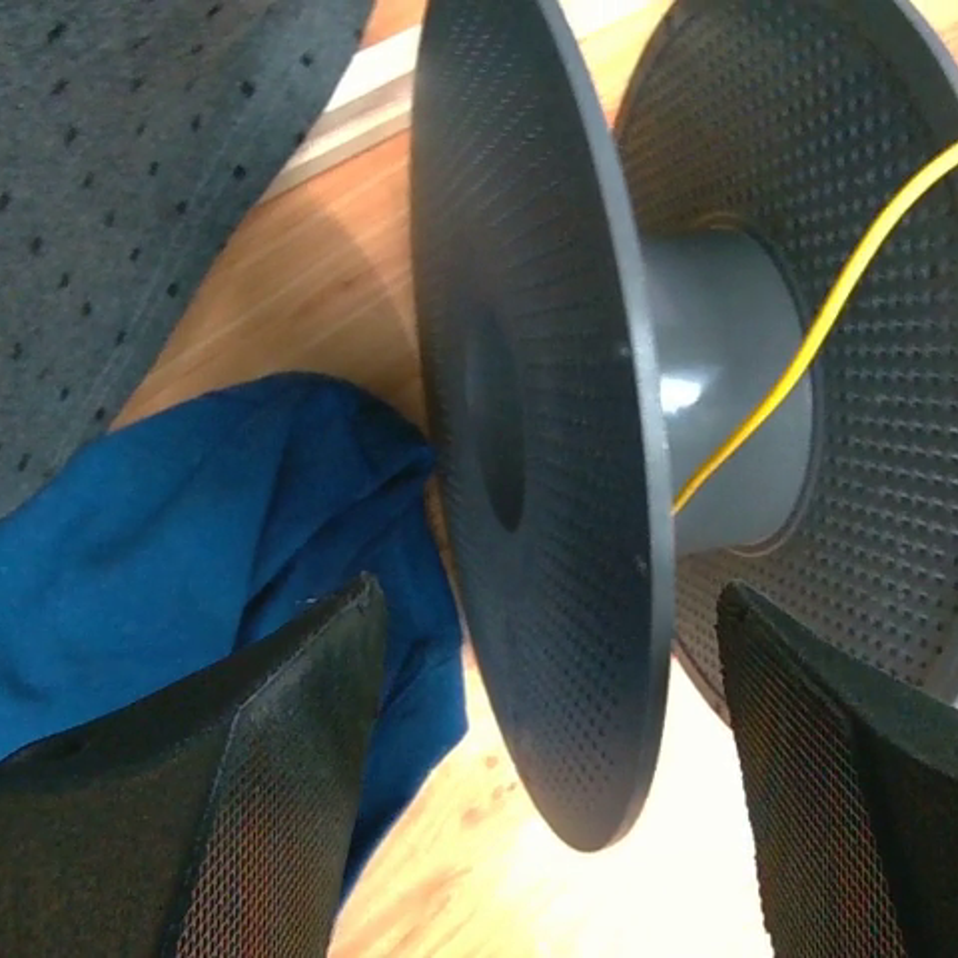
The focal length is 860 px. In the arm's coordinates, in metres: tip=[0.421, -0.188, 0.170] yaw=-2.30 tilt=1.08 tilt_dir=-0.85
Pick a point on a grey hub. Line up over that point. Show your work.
Grey hub: pixel (727, 380)
Going straight down, the gripper lands at: (518, 603)
Gap right in the image ~ 0.041 m
Gap up in the image ~ 0.047 m
Image right, in the arm's axes = (cos(yaw), sin(yaw)) = (cos(-2.30), sin(-2.30)) = (-0.666, -0.746)
Image up, in the arm's axes = (-sin(yaw), cos(yaw)) = (0.746, -0.666)
Move = gap right * image right + gap up * image up = 0.041 * (-0.666, -0.746) + 0.047 * (0.746, -0.666) = (0.008, -0.062) m
Target = tip + move = (0.421, -0.188) + (0.008, -0.062) = (0.429, -0.250) m
Distance to move = sqrt(0.008**2 + (-0.062)**2) = 0.063 m
Lined up to begin with (within 0.02 m)? 0.063 >= 0.02, so no
